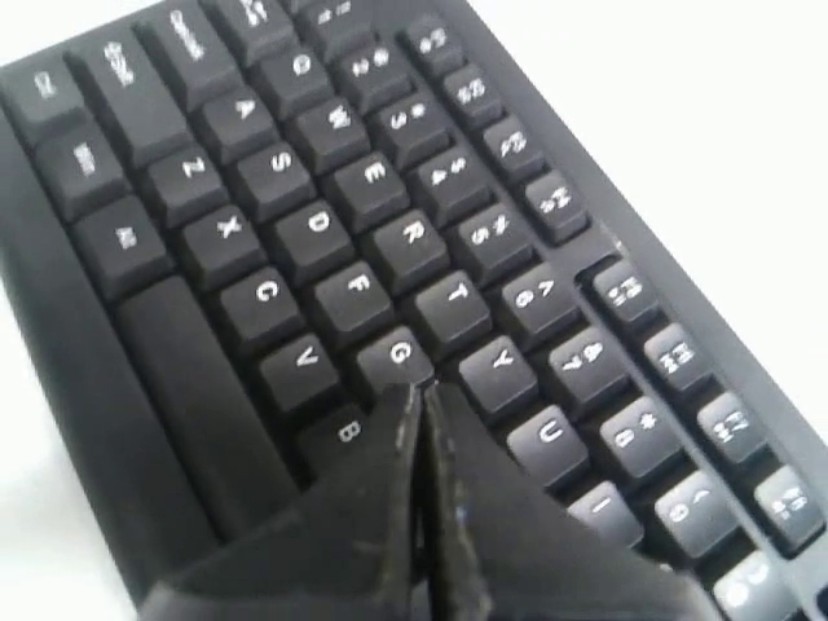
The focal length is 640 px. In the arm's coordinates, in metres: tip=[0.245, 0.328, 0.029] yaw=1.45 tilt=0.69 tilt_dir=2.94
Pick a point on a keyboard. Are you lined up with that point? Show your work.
Keyboard: at (291, 207)
Where the gripper would land if lowered vertically: (413, 468)
Error right in the picture ≈ -0.031 m
Error up in the picture ≈ 0.061 m
Picture right, in the arm's axes = (cos(yaw), sin(yaw)) = (cos(1.45), sin(1.45)) = (0.121, 0.993)
Picture up, in the arm's axes = (-sin(yaw), cos(yaw)) = (-0.993, 0.121)
Move = error right · picture right + error up · picture up = -0.031 · (0.121, 0.993) + 0.061 · (-0.993, 0.121) = (-0.064, -0.023) m
Target = tip + move = (0.245, 0.328) + (-0.064, -0.023) = (0.181, 0.305) m
Distance to move = √((-0.064)² + (-0.023)²) = 0.068 m
Lined up (within 0.02 m)? 0.068 ≥ 0.02, so no
